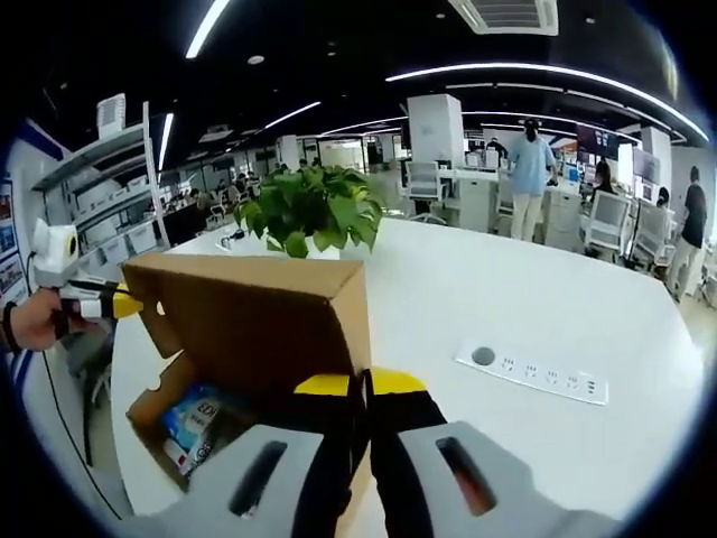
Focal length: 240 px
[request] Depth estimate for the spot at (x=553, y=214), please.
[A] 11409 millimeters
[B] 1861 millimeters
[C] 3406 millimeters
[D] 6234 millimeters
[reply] B
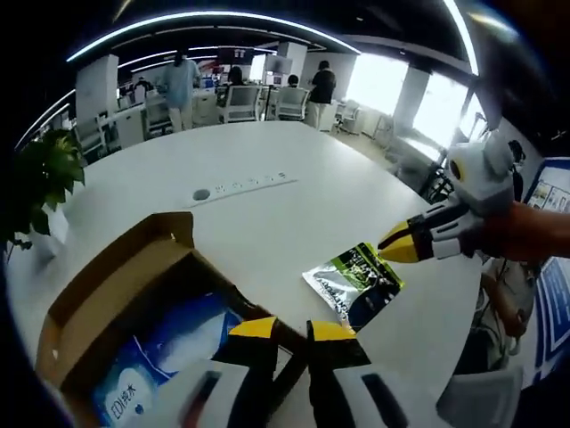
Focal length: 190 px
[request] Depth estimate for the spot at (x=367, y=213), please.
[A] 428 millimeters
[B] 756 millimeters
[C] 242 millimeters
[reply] A
